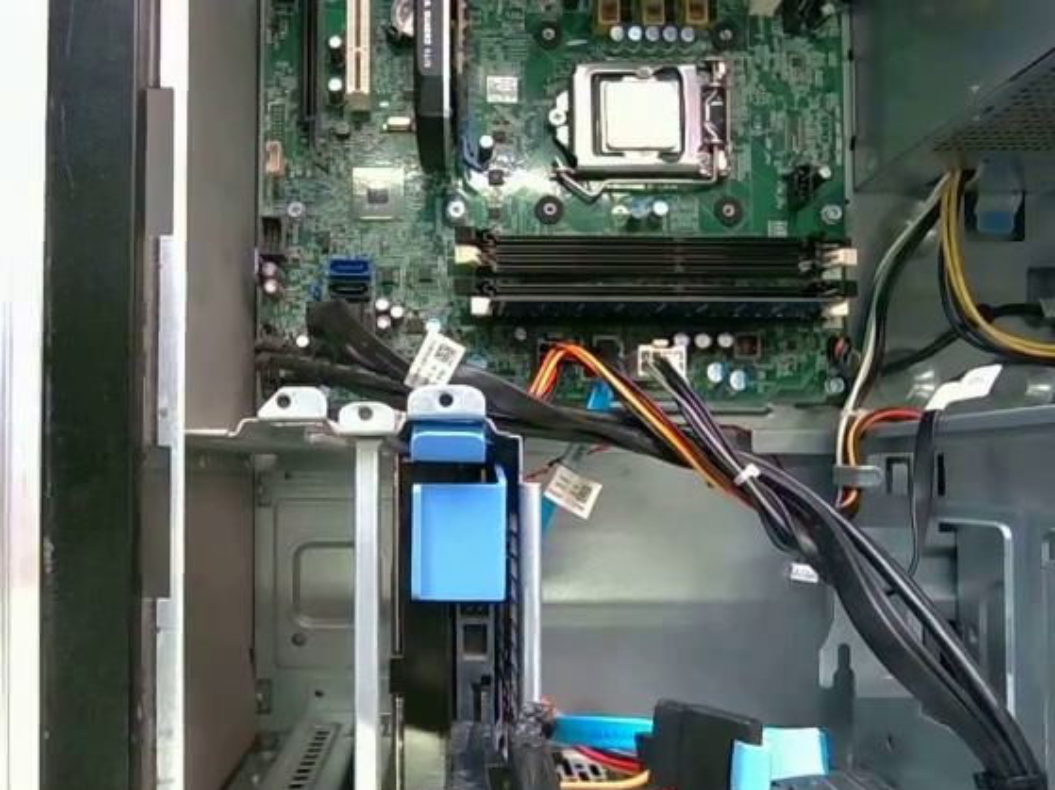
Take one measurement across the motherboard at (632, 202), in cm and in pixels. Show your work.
Actual size ~ 24.5 cm
Endpoints: (259, 202), (844, 202)
Apparent size = 844 - 259 = 585 px
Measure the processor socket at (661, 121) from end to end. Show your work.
Actual size ~ 7.4 cm
Endpoints: (550, 121), (727, 121)
Apparent size = 727 - 550 = 177 px
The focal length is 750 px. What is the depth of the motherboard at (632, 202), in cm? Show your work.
Distance from the camera = focal length * actual size / apparent size = 750 * 24.5 / 585 = 31.4 cm
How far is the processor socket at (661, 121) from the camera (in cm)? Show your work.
Distance from the camera = focal length * actual size / apparent size = 750 * 7.4 / 177 = 31.4 cm
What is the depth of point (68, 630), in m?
0.147
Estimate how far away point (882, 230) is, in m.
0.320
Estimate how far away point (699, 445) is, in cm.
25.5
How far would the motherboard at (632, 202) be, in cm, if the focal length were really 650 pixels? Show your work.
Distance from the camera = focal length * actual size / apparent size = 650 * 24.5 / 585 = 27.2 cm
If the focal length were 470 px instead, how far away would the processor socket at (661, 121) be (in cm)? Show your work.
Distance from the camera = focal length * actual size / apparent size = 470 * 7.4 / 177 = 19.6 cm
